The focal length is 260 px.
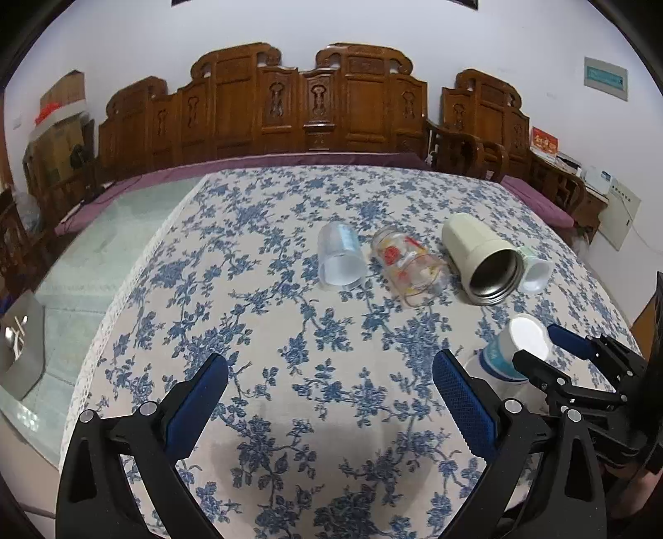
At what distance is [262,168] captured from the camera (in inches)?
26.23

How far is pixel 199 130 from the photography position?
1092 millimetres

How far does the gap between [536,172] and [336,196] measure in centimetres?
153.9

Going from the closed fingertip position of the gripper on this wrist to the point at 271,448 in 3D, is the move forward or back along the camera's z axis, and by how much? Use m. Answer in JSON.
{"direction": "forward", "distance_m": 0.048}

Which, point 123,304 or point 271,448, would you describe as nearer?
point 271,448

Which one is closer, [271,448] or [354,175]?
[271,448]

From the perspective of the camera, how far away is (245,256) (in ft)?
1.201

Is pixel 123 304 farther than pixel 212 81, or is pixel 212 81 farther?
pixel 212 81

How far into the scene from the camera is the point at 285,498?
0.146m

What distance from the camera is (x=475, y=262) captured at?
267 mm

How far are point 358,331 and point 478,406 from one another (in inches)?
8.12

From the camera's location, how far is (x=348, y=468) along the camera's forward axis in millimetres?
168

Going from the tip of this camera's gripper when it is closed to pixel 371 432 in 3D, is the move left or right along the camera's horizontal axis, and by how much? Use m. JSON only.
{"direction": "right", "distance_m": 0.035}

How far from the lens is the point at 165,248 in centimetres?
37.9

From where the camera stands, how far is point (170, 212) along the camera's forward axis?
482 mm

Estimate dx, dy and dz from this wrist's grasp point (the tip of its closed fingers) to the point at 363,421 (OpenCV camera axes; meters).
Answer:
(0.029, 0.088, 0.070)

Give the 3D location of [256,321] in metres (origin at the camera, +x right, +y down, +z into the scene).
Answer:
(-0.085, 0.045, 0.278)

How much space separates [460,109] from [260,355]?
5.280 ft

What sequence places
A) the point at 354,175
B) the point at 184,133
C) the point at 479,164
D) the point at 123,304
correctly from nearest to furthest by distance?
the point at 123,304 → the point at 354,175 → the point at 479,164 → the point at 184,133

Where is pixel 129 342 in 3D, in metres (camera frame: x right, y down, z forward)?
(-0.253, 0.076, 0.238)

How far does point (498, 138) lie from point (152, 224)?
1.783 metres

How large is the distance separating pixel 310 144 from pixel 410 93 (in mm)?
631

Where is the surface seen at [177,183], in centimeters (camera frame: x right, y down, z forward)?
(-46.0, -29.3, 62.0)

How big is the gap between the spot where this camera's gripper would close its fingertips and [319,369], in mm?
121

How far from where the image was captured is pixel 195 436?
7.2cm

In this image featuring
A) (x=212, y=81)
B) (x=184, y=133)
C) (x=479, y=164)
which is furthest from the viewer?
(x=184, y=133)

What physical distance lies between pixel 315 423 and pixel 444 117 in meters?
1.571
